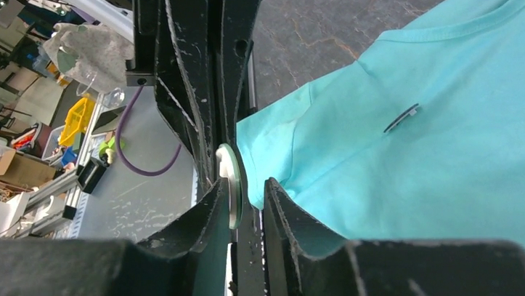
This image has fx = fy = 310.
Determine if the end effector, advanced 5.8 cm along its pointing direction, would still be short of the clothing located at column 451, row 177. True or false?
True
How far to the left or right of where the gripper is pointing is the clothing located at column 451, row 177?
Right: 18.6 cm
